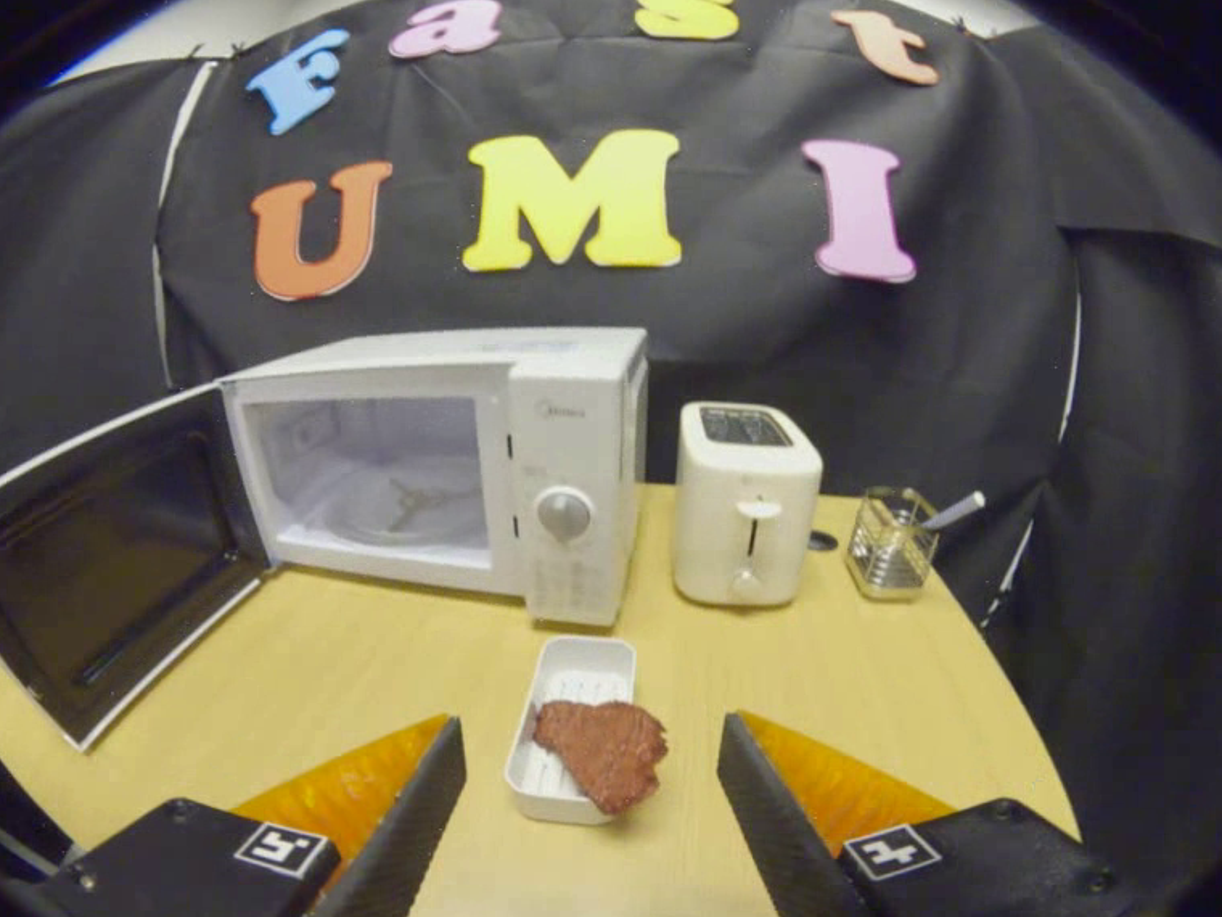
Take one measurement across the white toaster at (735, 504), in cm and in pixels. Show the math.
True size ~ 12.6 cm
Edge pixels: (677, 501), (812, 508)
Size in the image = sqrt((812 - 677)**2 + (508 - 501)**2) = 135 px
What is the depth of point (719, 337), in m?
0.748
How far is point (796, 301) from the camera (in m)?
0.687
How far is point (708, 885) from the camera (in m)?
0.219
